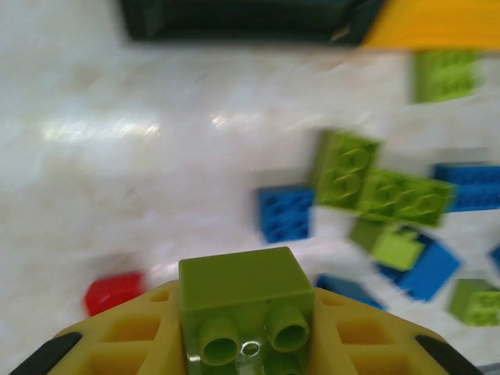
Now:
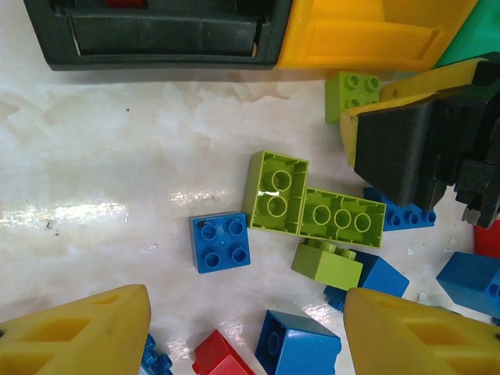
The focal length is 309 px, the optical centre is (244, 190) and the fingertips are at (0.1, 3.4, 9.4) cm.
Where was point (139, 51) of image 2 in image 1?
[219, 26]
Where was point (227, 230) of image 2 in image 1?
[295, 206]
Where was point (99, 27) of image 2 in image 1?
[185, 3]
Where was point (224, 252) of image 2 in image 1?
[290, 226]
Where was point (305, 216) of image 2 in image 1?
[372, 194]
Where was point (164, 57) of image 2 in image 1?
[243, 33]
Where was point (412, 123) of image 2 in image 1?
out of view
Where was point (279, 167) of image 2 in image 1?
[353, 146]
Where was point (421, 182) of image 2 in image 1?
out of view
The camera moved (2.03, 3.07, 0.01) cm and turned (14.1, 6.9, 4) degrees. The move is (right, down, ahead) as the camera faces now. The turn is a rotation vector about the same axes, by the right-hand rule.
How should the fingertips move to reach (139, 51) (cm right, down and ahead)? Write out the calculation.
In image 1: (219, 26)
Lens distortion: small
Corrected for the turn = (219, 26) rotated by (-14.1, -6.9, -4) degrees = (177, 115)
Disparity in y = 115 - 51 = 64 px
Pixels from centre = 115 - 190 = -75 px
Depth = (focal length · move down - pixels from centre · move ahead) / disparity = (309 · 3.07 - (-75) · 0.01) / 64 = (948.63 - (-0.75)) / 64 = 949.38 / 64 = 14.8 cm
Right of the camera = (x - centre x) · depth / focal length = (139 - 244) · 14.8 / 309 = -5.0 cm
Down from the camera = (y - centre y) · depth / focal length = (51 - 190) · 14.8 / 309 = -6.7 cm
Offset = (right, down, depth) - fingertips = (-5.0, -6.7, 14.8) - (0.1, 3.4, 9.4) = (-5.1, -10.1, 5.4) cm
If I closed now, would that point be between the fingertips? no
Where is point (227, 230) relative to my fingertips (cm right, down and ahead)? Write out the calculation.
In image 1: (295, 206)
Lens distortion: small
Corrected for the turn = (295, 206) rotated by (-14.1, -6.9, -4) degrees = (262, 282)
Disparity in y = 282 - 230 = 52 px
Pixels from centre = 282 - 190 = 92 px
Depth = (focal length · move down - pixels from centre · move ahead) / disparity = (309 · 3.07 - 92 · 0.01) / 52 = (948.63 - 0.92) / 52 = 947.71 / 52 = 18.2 cm
Right of the camera = (x - centre x) · depth / focal length = (227 - 244) · 18.2 / 309 = -1.0 cm
Down from the camera = (y - centre y) · depth / focal length = (230 - 190) · 18.2 / 309 = 2.4 cm
Offset = (right, down, depth) - fingertips = (-1.0, 2.4, 18.2) - (0.1, 3.4, 9.4) = (-1.1, -1.0, 8.8) cm
If I closed now, would that point be between the fingertips? no
